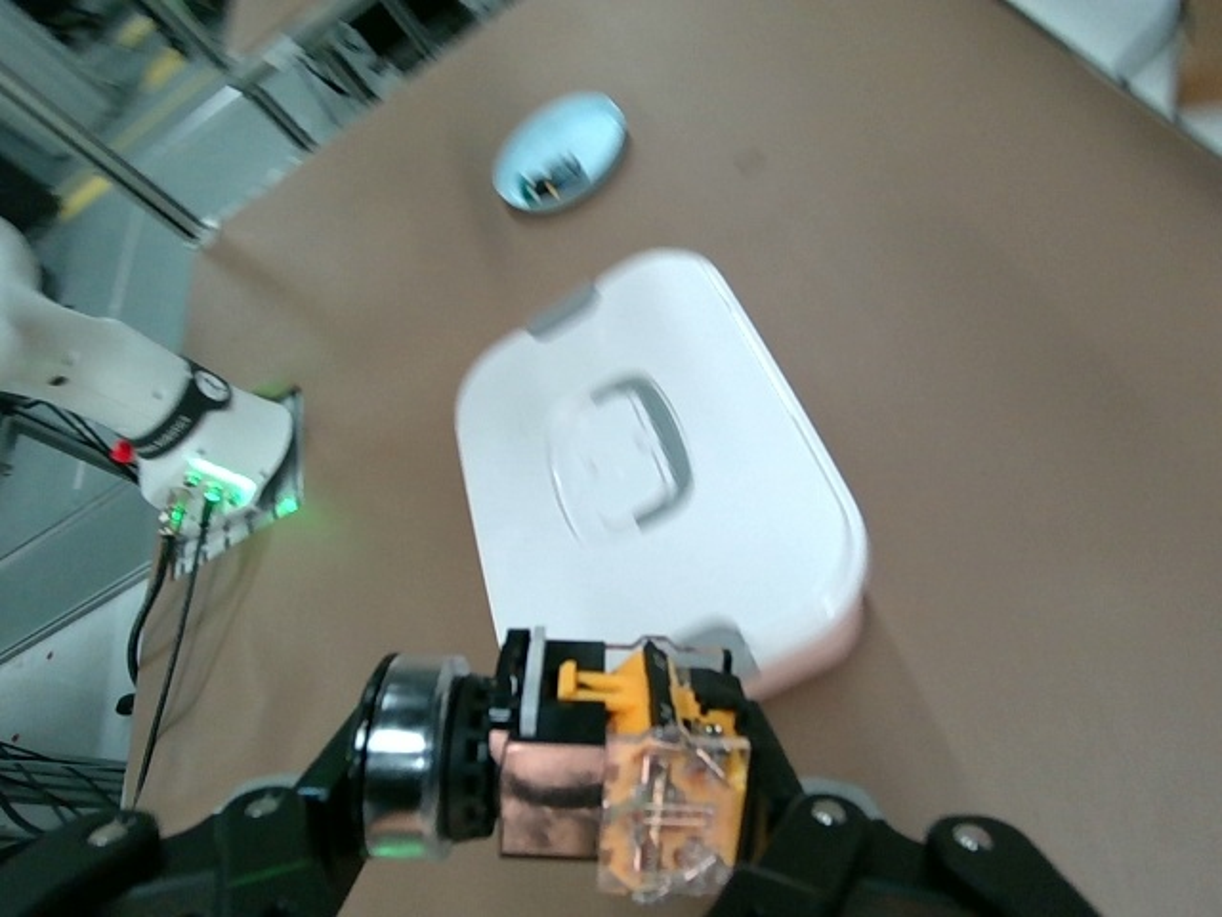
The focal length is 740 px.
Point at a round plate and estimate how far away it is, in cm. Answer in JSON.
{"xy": [566, 148], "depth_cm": 94.6}
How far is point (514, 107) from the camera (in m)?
1.073
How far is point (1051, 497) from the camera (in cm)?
50.6
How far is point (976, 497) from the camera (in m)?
0.528
